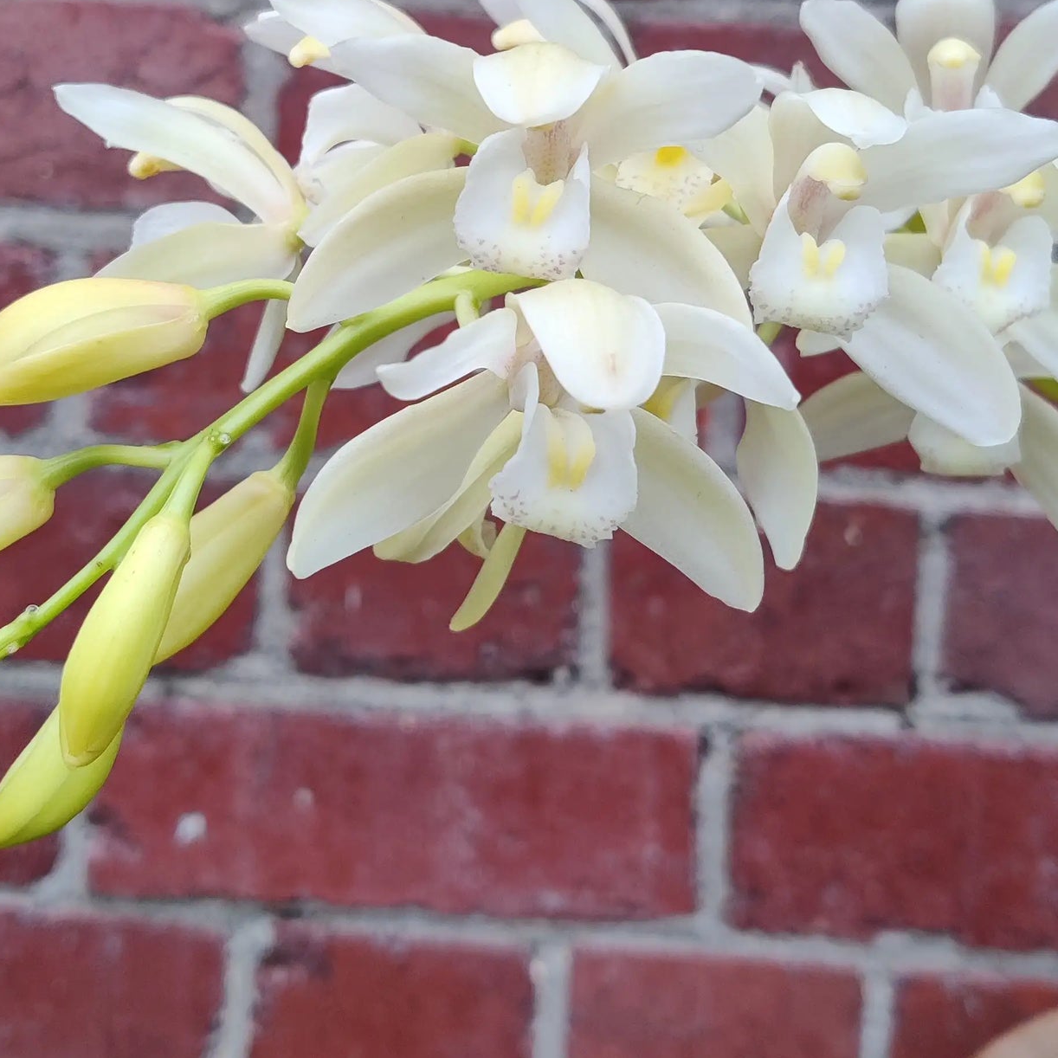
(1) What does the orchid petal located at <180, 144> measure lengthwise?
Solution: 68 millimeters
(2) Need the white orchid flower located at <554, 438>'s length.
Solution: 111 millimeters
(3) Using depth, how far is the yellow orchid bud located at <78, 339> from the orchid petal located at <180, 144>?
Solution: 82 millimeters
